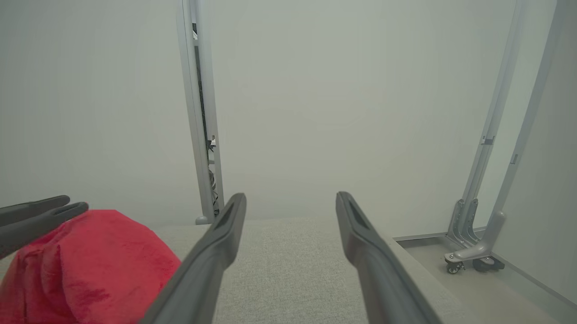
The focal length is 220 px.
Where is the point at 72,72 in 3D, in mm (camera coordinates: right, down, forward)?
(-536, -269, 531)

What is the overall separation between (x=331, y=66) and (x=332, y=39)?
0.072 metres

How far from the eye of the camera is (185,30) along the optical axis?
1.828ft

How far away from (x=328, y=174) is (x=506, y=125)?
0.716 m

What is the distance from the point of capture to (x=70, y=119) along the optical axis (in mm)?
564

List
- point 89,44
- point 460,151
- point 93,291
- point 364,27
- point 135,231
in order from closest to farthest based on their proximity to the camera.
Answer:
point 93,291 → point 135,231 → point 89,44 → point 364,27 → point 460,151

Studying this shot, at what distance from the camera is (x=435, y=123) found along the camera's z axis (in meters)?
0.775

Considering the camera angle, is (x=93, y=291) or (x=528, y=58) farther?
(x=528, y=58)

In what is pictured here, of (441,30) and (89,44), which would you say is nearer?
(89,44)

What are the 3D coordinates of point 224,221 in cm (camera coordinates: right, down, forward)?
(-2.5, 1.7, 8.9)

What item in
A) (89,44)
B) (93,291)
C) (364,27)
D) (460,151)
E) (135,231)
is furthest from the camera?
(460,151)

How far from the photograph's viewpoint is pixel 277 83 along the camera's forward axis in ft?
2.105

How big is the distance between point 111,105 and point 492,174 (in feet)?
4.404

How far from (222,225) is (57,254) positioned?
0.190 metres

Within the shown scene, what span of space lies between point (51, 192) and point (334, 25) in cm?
92.8

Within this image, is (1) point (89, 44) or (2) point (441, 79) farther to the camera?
(2) point (441, 79)

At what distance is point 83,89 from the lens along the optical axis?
0.549 meters

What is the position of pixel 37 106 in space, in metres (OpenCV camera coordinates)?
(-0.640, -0.187, 0.538)

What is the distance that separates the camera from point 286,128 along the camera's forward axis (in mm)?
691

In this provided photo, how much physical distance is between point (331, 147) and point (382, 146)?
0.188m

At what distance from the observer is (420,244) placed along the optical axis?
95.2 centimetres

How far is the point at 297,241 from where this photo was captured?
0.391 metres

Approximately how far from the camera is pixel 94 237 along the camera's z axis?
0.199 metres
